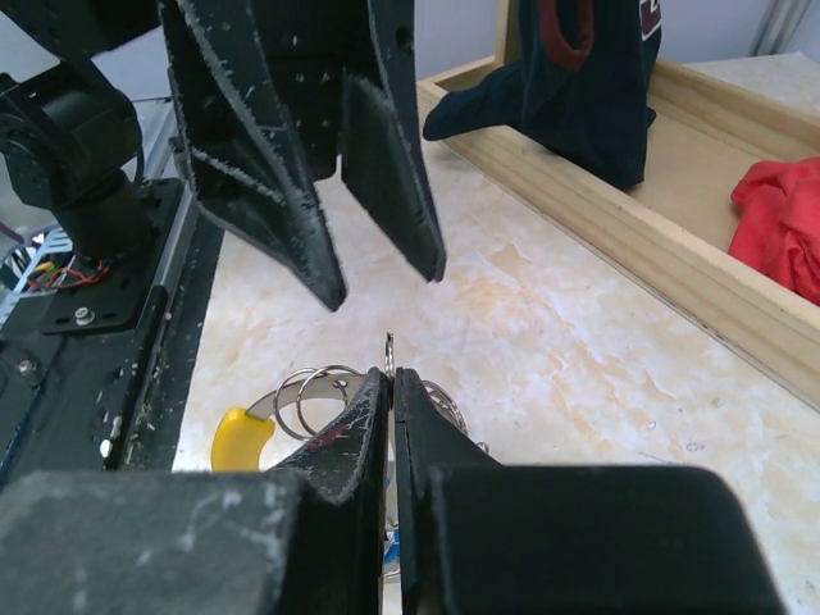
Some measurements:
Along the approach vector, what's the offset from the TCP to the red cloth at pixel (775, 240)?
Answer:
approx. 17.1 cm
side-to-side offset of the red cloth at pixel (775, 240) from fingertips
Answer:
right 25.1 cm
